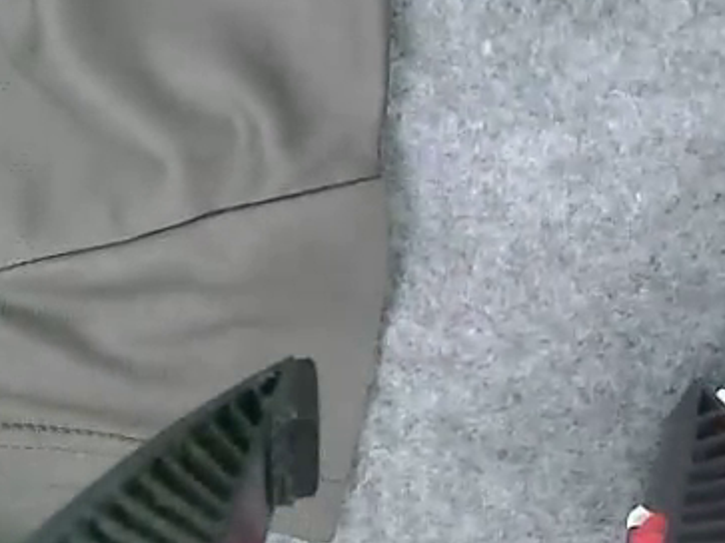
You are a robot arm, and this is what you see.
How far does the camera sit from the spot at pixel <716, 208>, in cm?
22.3cm
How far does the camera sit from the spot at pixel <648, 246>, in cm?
22.6cm
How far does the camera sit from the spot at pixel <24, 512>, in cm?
24.4cm
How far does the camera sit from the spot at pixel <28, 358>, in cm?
23.2cm
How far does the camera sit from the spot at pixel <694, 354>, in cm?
23.4cm
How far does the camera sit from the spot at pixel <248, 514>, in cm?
11.2cm
